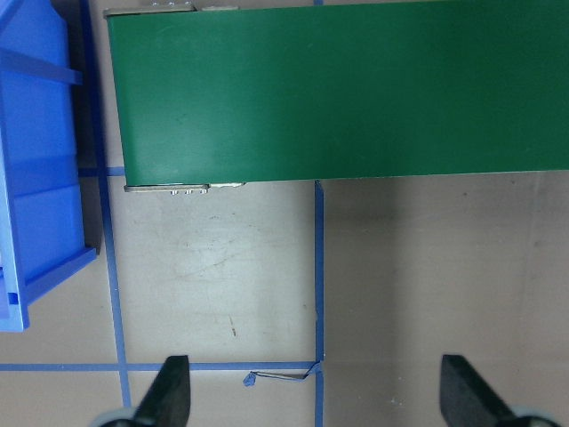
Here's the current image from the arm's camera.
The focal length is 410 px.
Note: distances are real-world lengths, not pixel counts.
Operator: Judging from the image, how far is the point at (335, 106) from the point at (406, 272)? Reply in plain English.
Robot: The actual distance between the point at (335, 106) and the point at (406, 272) is close to 21.5 cm.
Operator: how far away is the point at (335, 106) from the camera in this shot
Reply in plain English.
Robot: The distance between the camera and the point at (335, 106) comes out to 37.3 cm.
Operator: How far is the point at (540, 409) from me, looking through this camera? Reply in plain English.
Robot: The estimated depth of the point at (540, 409) from the camera is 50.8 cm.
Operator: How far into the scene is the point at (153, 84), counting from the camera? Reply in plain English.
Robot: From where the picture was taken, the point at (153, 84) is about 37.1 cm away.
Operator: The point at (406, 272) closer than 90 cm to the lens?
Robot: Yes
Operator: If I'm looking through this camera, how far away is the point at (225, 177)? Reply in plain English.
Robot: The point at (225, 177) lies at roughly 38.5 cm from the camera.
Operator: I'd like the distance from the camera to the point at (133, 359). Reply in plain English.
Robot: Seen from the camera, the point at (133, 359) lies at a depth of 50.0 cm.
